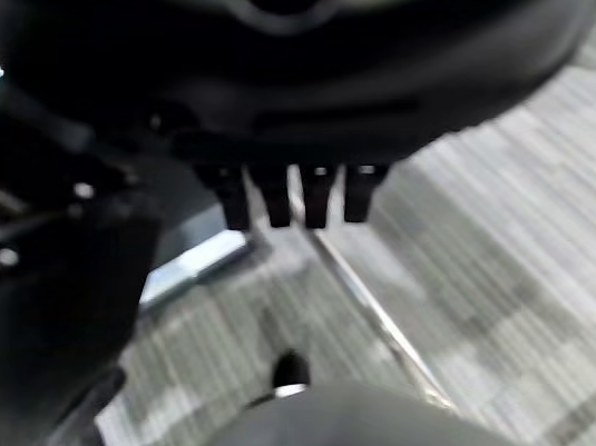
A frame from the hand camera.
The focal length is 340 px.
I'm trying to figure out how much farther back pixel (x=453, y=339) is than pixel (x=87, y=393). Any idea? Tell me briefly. 47.5cm behind.
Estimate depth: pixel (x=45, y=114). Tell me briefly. Somewhere near 6.2cm.
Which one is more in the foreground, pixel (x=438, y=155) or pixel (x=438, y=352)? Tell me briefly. Pixel (x=438, y=352) is closer.
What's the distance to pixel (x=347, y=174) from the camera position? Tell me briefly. I'd say 9.5cm.
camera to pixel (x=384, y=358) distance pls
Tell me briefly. 54.4cm from the camera.
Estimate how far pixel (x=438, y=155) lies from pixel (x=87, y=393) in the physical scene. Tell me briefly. Around 75.5cm.
